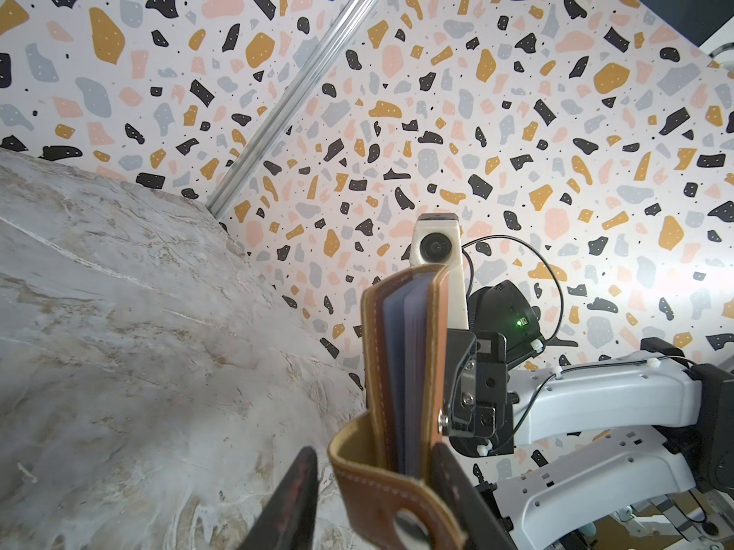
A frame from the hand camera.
Need depth of the point at x=108, y=510 from the camera.
A: 229 mm
B: 110 mm
C: 993 mm
D: 477 mm

A

farther from camera: the point at x=493, y=239 than the point at x=12, y=213?
A: No
B: Yes

B

Which is closest to the camera between the point at x=253, y=335 and the point at x=610, y=479?
A: the point at x=253, y=335
B: the point at x=610, y=479

B

Between the point at x=437, y=253 and the point at x=239, y=432, which is at greater depth?
A: the point at x=437, y=253
B: the point at x=239, y=432

B

Between the point at x=437, y=253 and the point at x=108, y=510, what's the distance?
A: 555 mm
B: 302 mm

B

